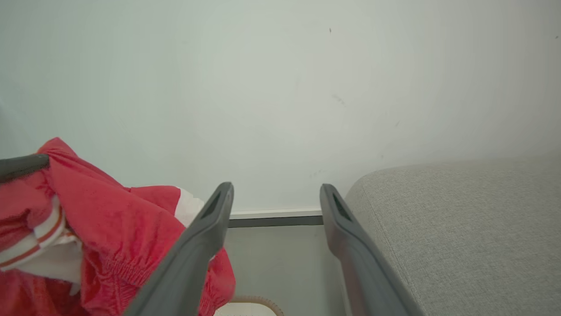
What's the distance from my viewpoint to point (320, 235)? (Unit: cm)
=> 73.7 centimeters
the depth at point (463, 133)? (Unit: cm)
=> 62.1 centimeters
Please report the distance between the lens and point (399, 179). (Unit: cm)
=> 37.9 centimeters
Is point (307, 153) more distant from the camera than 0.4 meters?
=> Yes
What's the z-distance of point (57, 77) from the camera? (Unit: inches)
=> 24.6 inches
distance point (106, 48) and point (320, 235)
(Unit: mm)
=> 839 millimeters
